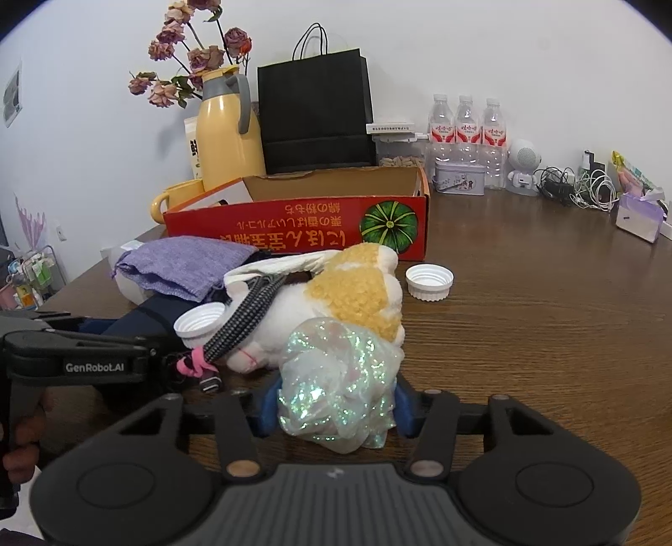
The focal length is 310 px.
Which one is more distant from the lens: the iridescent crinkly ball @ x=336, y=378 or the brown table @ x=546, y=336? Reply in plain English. For the iridescent crinkly ball @ x=336, y=378 versus the brown table @ x=546, y=336, the deeper object is the brown table.
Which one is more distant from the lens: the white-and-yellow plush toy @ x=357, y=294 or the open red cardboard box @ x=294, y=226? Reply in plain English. For the white-and-yellow plush toy @ x=357, y=294 versus the open red cardboard box @ x=294, y=226, the deeper object is the open red cardboard box.
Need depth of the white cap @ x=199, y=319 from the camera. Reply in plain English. Looking through the camera, the white cap @ x=199, y=319 is about 8.0 inches away.
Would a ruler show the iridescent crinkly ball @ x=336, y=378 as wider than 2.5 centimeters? yes
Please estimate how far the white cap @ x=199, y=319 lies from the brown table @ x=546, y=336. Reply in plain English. Going straight from the white cap @ x=199, y=319 to the brown table @ x=546, y=336 covers 10.2 inches.
